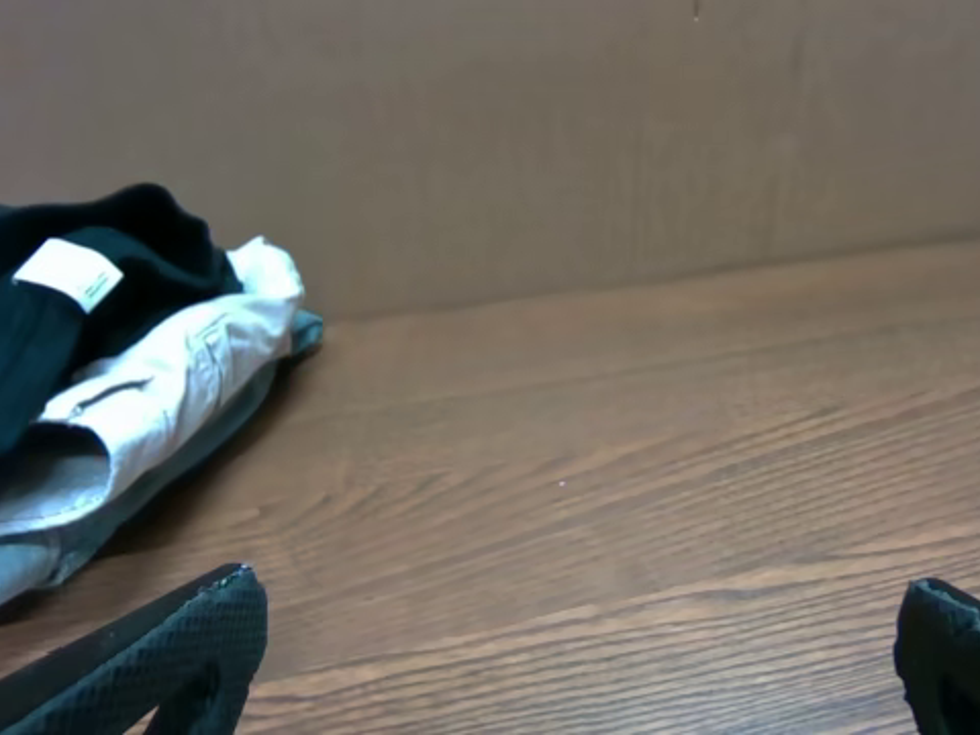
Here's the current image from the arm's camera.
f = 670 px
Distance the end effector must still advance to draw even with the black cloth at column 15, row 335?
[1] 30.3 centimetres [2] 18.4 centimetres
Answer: 2
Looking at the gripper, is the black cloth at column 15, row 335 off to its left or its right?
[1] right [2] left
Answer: 2
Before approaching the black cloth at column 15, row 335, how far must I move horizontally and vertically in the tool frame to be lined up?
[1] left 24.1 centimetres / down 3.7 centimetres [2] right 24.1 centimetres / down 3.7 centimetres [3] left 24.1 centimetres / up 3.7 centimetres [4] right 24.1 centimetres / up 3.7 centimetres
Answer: 1
